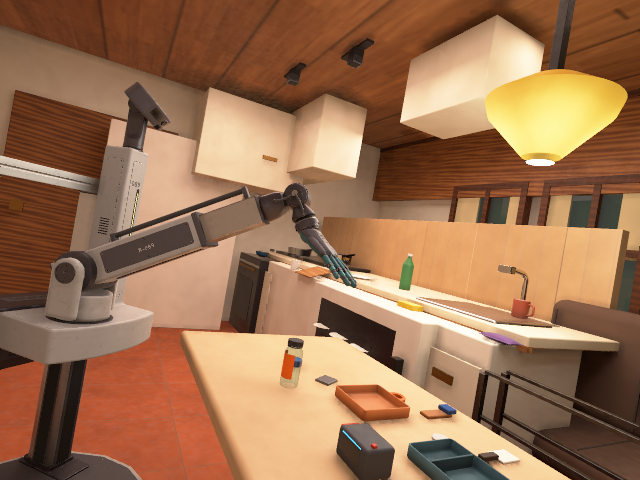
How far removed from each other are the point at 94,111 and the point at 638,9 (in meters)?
4.316

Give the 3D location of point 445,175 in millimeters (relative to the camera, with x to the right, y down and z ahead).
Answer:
(1400, -719, 4259)

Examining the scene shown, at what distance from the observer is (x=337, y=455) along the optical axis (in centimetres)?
76.5

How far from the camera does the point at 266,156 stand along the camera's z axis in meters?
4.015

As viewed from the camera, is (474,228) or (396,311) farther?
(474,228)

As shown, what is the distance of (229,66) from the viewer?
3537mm

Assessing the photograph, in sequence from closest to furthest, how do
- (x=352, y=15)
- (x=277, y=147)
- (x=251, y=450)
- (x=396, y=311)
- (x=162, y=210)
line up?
(x=251, y=450)
(x=396, y=311)
(x=352, y=15)
(x=162, y=210)
(x=277, y=147)

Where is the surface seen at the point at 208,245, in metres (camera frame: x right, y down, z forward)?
(-0.296, 0.015, 1.013)

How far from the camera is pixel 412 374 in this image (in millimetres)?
1762

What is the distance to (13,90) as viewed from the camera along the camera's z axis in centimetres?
357.1

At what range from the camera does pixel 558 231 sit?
229.8 cm

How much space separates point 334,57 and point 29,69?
2928 mm

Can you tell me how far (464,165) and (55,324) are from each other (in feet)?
12.813

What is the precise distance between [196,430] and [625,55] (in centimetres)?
338.6

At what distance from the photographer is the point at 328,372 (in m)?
1.245

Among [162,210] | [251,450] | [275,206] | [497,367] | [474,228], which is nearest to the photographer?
[251,450]

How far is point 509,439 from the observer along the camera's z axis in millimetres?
1627

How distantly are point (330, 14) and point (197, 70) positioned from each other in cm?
183.3

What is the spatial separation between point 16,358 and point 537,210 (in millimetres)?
3670

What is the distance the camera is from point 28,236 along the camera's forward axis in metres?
3.656

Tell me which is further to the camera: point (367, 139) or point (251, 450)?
point (367, 139)

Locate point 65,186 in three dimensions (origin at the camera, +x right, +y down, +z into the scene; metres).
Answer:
(-0.761, -0.160, 1.141)
